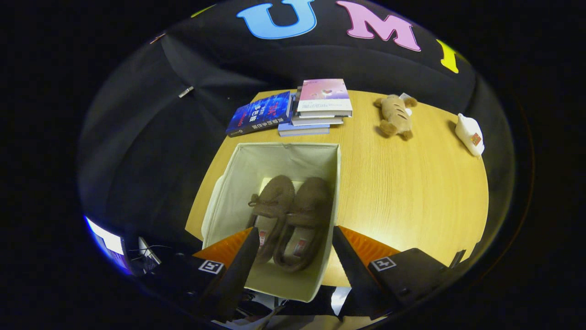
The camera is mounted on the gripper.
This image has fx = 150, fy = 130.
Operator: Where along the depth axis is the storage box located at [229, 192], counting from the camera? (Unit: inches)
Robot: 10.0
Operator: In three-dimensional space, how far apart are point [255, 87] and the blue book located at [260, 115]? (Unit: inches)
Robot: 16.3
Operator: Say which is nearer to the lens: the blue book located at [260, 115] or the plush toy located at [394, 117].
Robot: plush toy
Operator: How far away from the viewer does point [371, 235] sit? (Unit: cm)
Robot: 29.0
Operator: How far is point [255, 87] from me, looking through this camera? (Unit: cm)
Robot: 71.4
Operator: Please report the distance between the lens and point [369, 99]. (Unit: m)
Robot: 0.517
